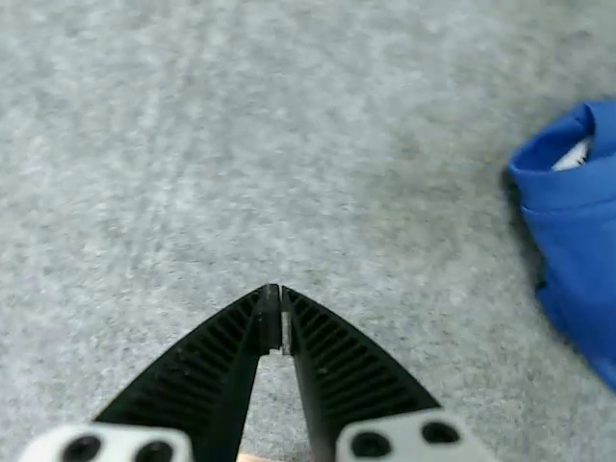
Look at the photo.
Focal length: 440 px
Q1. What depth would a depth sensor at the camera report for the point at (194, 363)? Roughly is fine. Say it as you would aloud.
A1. Ninety-seven millimetres

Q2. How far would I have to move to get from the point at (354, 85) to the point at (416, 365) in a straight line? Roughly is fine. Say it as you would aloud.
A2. One hundred thirty-one millimetres

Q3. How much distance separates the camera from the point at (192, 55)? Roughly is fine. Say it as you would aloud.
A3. One hundred sixty-eight millimetres

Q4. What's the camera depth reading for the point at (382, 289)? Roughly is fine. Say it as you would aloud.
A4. One hundred ninety-six millimetres

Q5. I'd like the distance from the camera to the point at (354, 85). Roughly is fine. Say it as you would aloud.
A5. One hundred seventy-one millimetres

